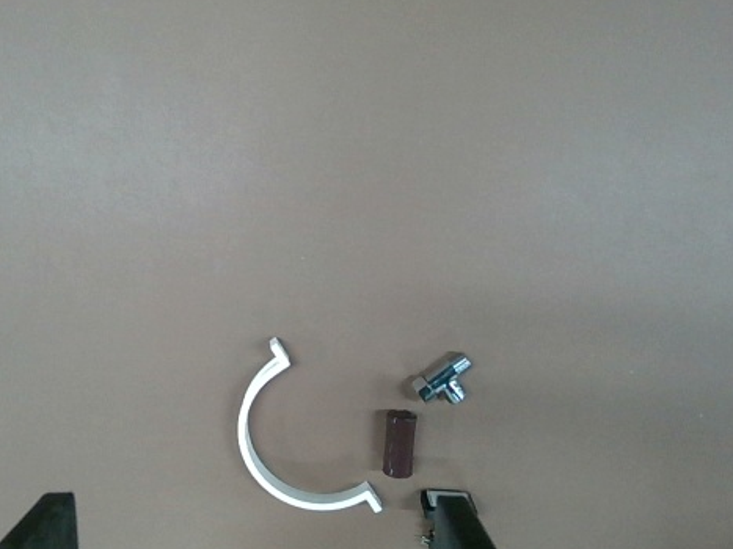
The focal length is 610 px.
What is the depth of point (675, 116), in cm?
56.4
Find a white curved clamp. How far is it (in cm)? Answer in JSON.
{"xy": [311, 501], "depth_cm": 60.5}
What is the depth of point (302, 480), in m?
0.617
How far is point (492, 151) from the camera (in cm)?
57.2
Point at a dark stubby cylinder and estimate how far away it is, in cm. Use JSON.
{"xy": [399, 449], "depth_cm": 59.1}
